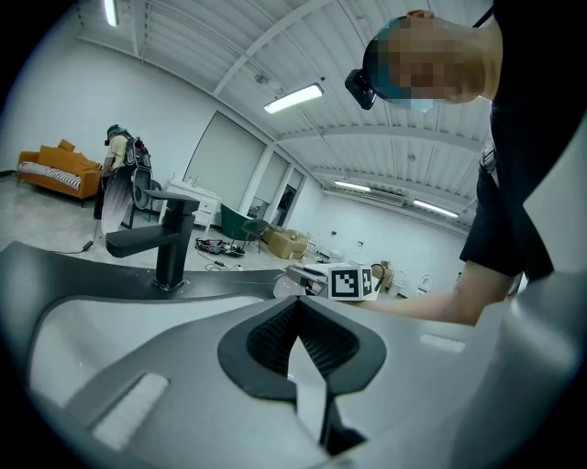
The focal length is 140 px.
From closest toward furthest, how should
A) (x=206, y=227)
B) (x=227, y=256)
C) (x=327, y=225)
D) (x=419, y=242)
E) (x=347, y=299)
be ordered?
(x=347, y=299) → (x=227, y=256) → (x=206, y=227) → (x=419, y=242) → (x=327, y=225)

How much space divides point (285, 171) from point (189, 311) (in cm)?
449.2

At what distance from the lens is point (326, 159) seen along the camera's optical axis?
3626 mm

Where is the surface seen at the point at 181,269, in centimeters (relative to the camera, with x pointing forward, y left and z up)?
(22.0, 22.2, -7.3)

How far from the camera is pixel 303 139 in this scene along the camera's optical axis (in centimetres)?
277.6

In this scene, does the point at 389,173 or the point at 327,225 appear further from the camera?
the point at 327,225

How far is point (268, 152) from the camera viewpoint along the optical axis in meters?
3.40

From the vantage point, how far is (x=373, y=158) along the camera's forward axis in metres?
2.62

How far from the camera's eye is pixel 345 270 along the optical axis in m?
0.26

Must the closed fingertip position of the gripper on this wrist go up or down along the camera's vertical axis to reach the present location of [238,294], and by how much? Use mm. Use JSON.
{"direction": "down", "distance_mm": 96}

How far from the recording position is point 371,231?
4.37 m

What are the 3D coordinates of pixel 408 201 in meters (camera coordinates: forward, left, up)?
(3.587, -3.545, 0.952)

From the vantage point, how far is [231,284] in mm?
324

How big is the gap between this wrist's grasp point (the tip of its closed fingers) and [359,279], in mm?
179

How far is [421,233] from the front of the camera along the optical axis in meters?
3.42

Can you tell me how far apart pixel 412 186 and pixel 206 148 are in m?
4.73

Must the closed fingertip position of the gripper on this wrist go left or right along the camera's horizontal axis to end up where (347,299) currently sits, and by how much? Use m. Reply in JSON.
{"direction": "right", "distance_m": 0.091}

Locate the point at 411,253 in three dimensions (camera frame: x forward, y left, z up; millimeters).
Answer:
(3546, -3598, -657)

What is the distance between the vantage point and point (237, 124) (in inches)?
102.24

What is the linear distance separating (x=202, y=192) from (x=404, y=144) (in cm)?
370.5

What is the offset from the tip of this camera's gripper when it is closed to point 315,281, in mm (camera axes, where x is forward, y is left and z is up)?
(192, -36, -59)

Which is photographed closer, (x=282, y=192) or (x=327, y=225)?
(x=282, y=192)

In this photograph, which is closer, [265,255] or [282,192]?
[265,255]

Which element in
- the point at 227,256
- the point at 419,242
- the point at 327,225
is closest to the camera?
the point at 227,256

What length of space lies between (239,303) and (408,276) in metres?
5.00

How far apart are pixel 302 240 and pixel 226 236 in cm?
179.6

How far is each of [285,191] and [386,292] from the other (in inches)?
178.81
